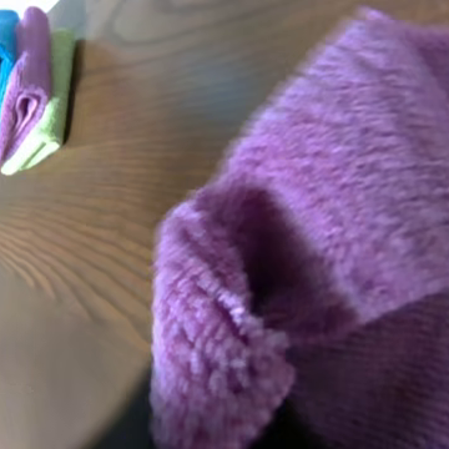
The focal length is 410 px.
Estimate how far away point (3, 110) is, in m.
0.399
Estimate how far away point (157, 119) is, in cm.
27.2
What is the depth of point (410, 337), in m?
0.114
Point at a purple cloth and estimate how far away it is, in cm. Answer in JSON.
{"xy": [21, 110], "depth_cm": 40.5}
